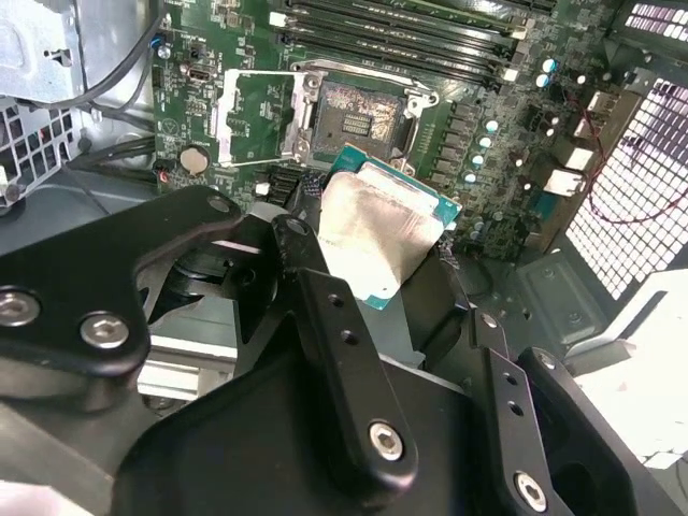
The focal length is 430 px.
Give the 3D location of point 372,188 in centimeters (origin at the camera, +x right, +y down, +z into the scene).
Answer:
(1.0, -2.1, 13.5)

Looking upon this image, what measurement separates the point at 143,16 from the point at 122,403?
0.979 ft

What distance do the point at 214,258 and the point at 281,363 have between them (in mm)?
38

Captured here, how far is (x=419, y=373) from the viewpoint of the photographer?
0.09 m

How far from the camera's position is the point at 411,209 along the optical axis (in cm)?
13.8

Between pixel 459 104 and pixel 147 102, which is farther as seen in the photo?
pixel 147 102

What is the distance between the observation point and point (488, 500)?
0.07 meters

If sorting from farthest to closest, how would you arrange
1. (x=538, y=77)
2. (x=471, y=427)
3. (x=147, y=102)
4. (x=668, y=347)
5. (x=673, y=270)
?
(x=668, y=347)
(x=147, y=102)
(x=538, y=77)
(x=673, y=270)
(x=471, y=427)

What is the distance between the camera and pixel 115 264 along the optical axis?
72mm

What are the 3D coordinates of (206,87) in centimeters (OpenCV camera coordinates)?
(-9.3, -11.6, 29.1)

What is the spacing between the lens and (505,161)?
0.32 meters

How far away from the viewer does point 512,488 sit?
2.53 inches

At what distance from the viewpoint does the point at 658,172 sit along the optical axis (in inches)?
9.24

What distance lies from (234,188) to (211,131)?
0.05m

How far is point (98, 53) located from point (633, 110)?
353mm

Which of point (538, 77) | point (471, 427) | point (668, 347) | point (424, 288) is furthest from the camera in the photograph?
point (668, 347)

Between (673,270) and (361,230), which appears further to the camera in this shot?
(673,270)

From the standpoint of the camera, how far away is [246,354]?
0.331 feet

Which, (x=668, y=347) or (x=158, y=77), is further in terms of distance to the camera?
(x=668, y=347)

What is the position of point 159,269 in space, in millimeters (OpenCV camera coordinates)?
(-36, 3, 84)

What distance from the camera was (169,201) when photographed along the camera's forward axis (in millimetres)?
95

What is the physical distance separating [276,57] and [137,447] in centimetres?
27.3

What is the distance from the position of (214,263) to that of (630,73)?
11.14 inches
